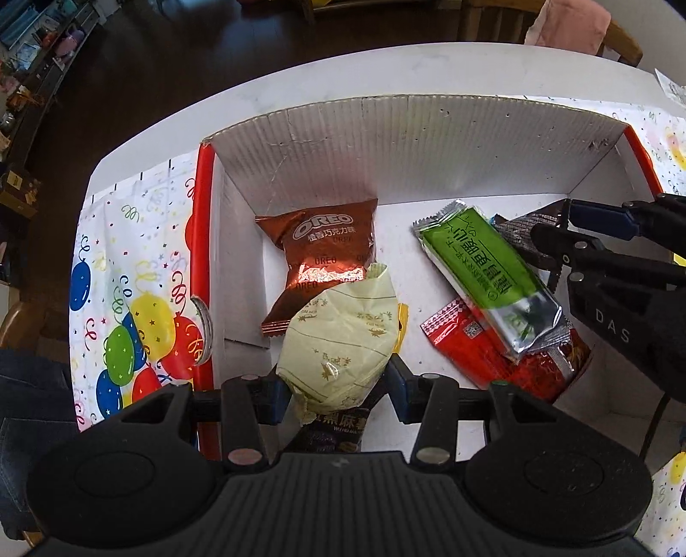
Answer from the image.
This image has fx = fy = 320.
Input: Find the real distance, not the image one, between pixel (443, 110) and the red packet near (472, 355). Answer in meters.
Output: 0.151
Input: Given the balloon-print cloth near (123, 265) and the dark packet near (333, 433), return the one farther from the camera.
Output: balloon-print cloth
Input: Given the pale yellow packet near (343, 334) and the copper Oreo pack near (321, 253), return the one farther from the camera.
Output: copper Oreo pack
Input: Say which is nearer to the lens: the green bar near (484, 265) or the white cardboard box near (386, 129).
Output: white cardboard box
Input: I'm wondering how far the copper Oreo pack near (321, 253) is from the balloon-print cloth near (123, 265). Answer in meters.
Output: 0.190
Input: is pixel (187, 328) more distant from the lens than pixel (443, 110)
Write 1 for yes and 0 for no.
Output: 1
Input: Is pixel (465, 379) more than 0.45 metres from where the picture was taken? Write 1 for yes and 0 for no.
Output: 0
